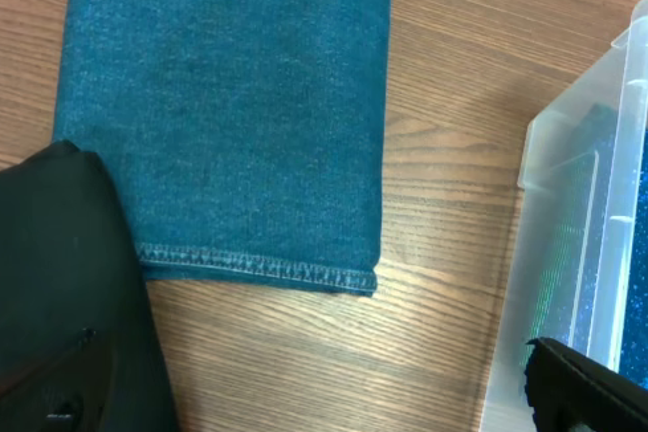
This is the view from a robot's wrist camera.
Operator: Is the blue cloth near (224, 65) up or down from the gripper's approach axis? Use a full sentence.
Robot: For pointing at the blue cloth near (224, 65), the required vertical shift in the gripper's own frame is up.
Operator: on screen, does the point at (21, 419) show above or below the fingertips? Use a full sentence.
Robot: In the image, the point at (21, 419) is below the fingertips.
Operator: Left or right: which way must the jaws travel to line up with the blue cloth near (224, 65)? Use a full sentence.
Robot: To grasp the blue cloth near (224, 65), the jaws have to slide left.
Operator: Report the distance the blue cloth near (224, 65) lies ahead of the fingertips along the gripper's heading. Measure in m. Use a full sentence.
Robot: The gripper's remaining advance to be level with the blue cloth near (224, 65) is 0.230 m.
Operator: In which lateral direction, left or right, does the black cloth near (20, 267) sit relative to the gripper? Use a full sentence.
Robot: For alignment with the black cloth near (20, 267), the direction of travel is left.
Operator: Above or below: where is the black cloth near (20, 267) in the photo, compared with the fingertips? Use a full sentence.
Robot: The black cloth near (20, 267) appears above the fingertips in the photo.
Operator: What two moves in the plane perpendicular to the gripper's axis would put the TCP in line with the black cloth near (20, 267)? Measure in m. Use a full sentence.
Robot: To center the black cloth near (20, 267) on the tool axis, the gripper moves 0.161 m left and 0.061 m down.
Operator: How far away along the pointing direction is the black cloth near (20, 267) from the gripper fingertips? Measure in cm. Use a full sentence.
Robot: The gripper's remaining advance to be level with the black cloth near (20, 267) is 12.0 cm.
